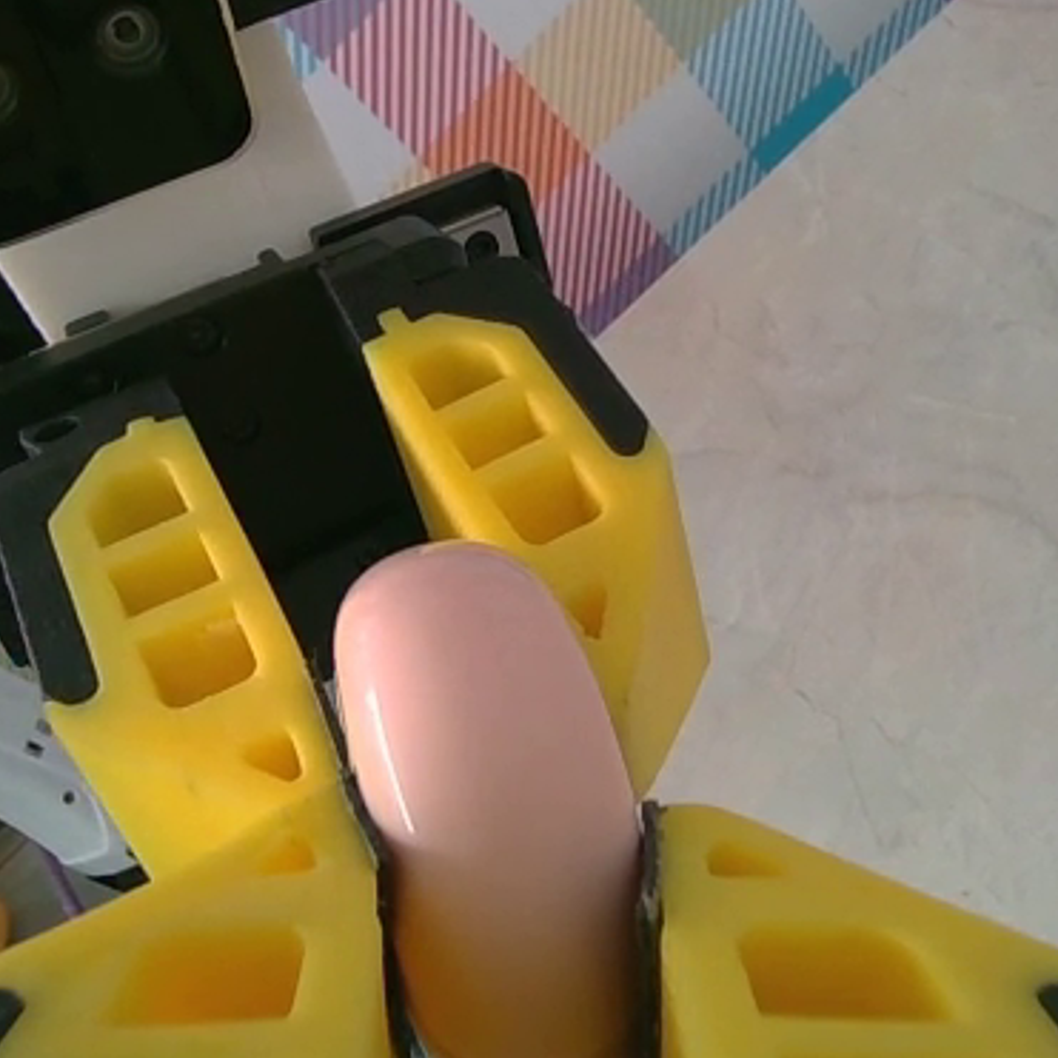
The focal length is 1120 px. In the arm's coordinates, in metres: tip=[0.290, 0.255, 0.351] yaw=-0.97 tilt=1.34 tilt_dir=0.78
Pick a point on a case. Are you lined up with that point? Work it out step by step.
Case: at (477, 814)
Going straight down, the gripper lands at: (523, 868)
Error right in the image ≈ 0.008 m (measured in the arm's xy plane; from this camera angle, the point appears left of the landing spot)
Error up in the image ≈ -0.004 m
Image right, in the arm's axes = (cos(yaw), sin(yaw)) = (cos(-0.97), sin(-0.97)) = (0.565, -0.825)
Image up, in the arm's axes = (-sin(yaw), cos(yaw)) = (0.825, 0.565)
Move = error right × image right + error up × image up = 0.008 × (0.565, -0.825) + (-0.004) × (0.825, 0.565) = (0.001, -0.009) m
Goal = tip + move = (0.290, 0.255) + (0.001, -0.009) = (0.291, 0.246) m
Length of the move = √(0.001² + (-0.009)²) = 0.009 m
Lined up (within 0.02 m)? 0.009 < 0.02, so yes
